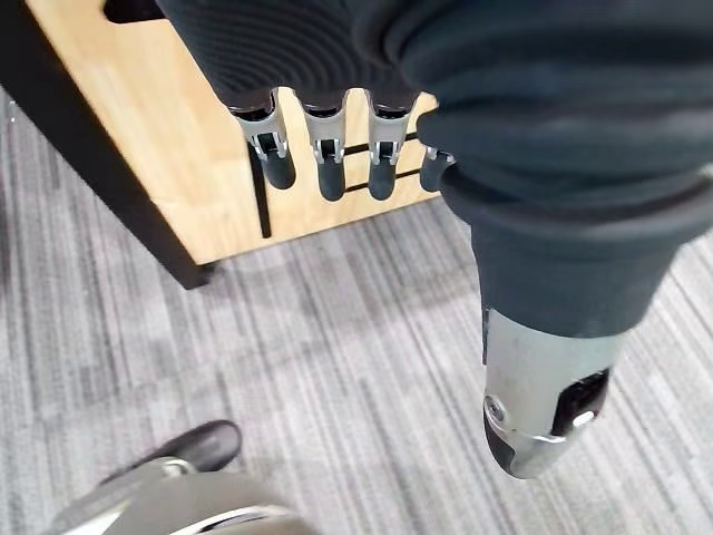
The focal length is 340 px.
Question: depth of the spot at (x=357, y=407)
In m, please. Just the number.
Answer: 0.552

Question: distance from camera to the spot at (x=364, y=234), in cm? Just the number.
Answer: 66.3

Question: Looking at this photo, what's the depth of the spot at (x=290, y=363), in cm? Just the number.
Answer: 55.8

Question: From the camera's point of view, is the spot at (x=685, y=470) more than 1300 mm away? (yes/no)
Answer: No.

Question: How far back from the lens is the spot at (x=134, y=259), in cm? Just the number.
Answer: 57.0

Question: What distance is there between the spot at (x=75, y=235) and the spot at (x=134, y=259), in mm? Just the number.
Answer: 104

